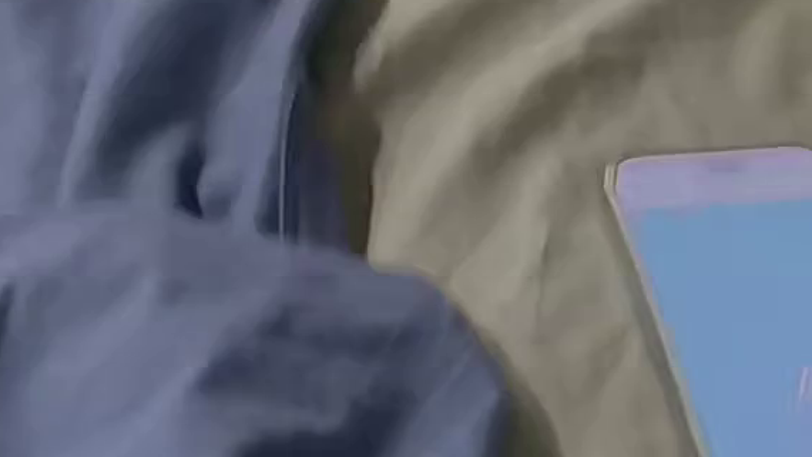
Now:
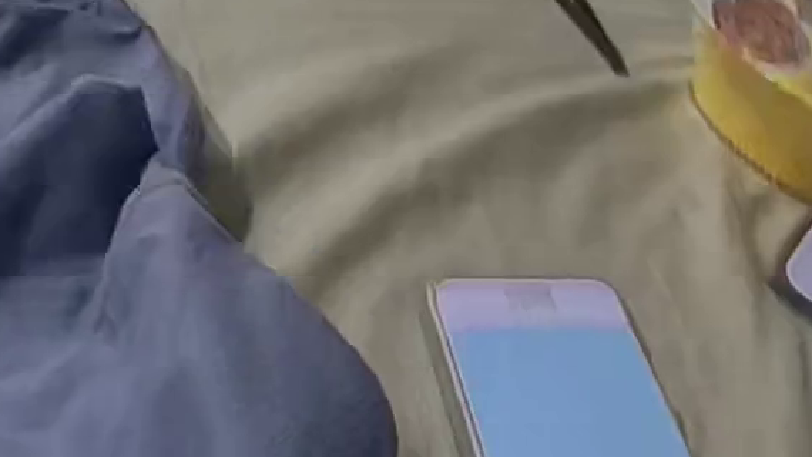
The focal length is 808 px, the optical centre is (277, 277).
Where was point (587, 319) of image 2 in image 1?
[791, 191]
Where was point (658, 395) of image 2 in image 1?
out of view
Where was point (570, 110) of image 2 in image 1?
out of view
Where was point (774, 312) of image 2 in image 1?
out of view
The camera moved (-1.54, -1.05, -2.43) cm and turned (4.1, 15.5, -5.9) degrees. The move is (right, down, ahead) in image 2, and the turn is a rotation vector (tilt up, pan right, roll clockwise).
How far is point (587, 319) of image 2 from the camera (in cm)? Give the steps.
Match in image 1: (791, 191)
Lens distortion: too large to triangulate
Depth ≈ 25.3 cm
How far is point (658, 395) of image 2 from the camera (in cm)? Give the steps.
Match in image 1: out of view, so can't triangulate
Depth ≈ 23.4 cm
